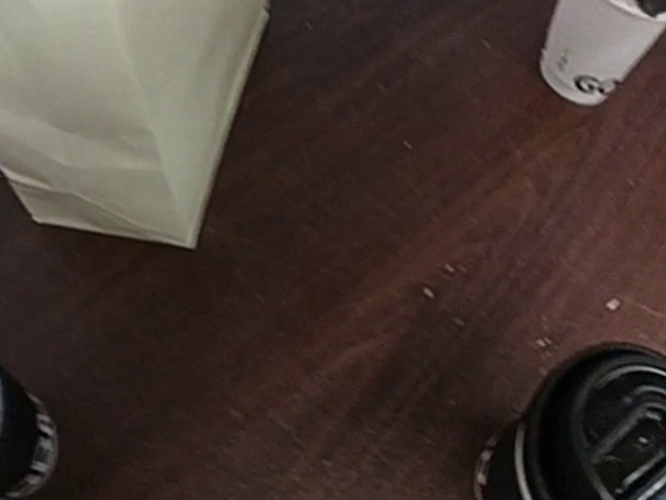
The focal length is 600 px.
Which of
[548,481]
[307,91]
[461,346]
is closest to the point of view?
[548,481]

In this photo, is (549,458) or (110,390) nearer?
(549,458)

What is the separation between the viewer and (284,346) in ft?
1.087

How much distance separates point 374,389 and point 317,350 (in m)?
0.039

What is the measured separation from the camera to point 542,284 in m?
0.360

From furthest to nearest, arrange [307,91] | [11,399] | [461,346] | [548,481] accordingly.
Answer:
1. [307,91]
2. [461,346]
3. [11,399]
4. [548,481]

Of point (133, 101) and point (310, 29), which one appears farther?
point (310, 29)

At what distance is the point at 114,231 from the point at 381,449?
0.203 meters

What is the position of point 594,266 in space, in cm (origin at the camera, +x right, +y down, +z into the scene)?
(17.3, 1.0, 36.9)

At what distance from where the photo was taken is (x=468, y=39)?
45.7 centimetres

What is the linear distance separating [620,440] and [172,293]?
0.253 m

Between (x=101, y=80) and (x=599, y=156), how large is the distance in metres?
0.349

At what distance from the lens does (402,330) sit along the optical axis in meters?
0.341

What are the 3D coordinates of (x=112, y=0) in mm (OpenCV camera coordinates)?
(-77, -87, 186)

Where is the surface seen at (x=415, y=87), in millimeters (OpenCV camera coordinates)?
(60, -120, 427)

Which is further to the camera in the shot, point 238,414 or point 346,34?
point 346,34

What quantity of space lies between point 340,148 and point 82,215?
0.568ft

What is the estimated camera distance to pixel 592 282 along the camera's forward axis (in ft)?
1.191

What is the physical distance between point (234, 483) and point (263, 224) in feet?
0.510

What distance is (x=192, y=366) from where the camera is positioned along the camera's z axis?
322 millimetres

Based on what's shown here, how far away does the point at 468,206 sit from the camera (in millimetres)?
382

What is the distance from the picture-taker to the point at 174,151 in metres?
0.287

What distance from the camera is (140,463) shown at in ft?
0.969
